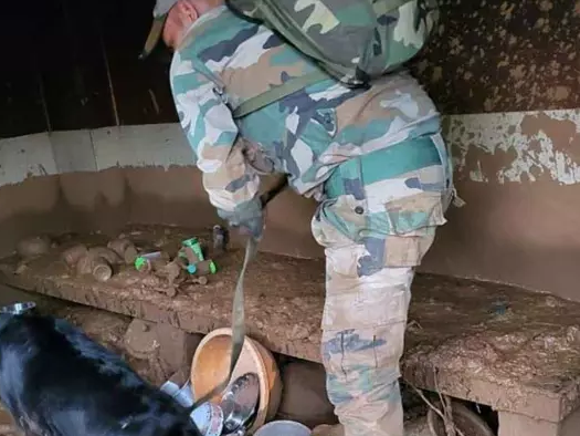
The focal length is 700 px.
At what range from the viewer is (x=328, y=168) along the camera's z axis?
1.89 m

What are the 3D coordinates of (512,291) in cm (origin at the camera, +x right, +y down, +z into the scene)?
(80, 26, 257)

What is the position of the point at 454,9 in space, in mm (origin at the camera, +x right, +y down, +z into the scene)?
(585, -742, 2532)

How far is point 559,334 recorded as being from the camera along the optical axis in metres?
2.21

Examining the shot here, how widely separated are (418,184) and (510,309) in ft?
2.72

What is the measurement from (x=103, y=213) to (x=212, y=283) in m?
1.38

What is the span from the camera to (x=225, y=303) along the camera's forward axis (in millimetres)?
2773

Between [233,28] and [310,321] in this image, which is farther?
[310,321]

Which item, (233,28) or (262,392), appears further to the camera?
(262,392)

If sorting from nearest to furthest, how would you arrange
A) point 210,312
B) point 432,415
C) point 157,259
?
point 432,415 < point 210,312 < point 157,259

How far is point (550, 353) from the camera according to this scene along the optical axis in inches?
82.9

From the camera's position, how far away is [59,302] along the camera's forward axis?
384cm

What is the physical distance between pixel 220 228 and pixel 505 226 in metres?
1.44

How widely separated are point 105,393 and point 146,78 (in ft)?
6.38

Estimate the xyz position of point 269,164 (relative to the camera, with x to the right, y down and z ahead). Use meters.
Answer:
(-0.06, -0.16, 2.05)

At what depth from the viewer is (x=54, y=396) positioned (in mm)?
2266

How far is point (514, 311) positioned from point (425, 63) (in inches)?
37.5

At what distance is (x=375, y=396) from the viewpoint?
1916 millimetres

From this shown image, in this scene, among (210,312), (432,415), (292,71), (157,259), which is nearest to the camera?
(292,71)

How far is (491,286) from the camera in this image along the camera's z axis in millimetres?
2649

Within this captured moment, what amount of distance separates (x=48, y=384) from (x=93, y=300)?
0.91 metres

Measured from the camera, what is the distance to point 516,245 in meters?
2.55

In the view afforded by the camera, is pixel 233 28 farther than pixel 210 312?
No
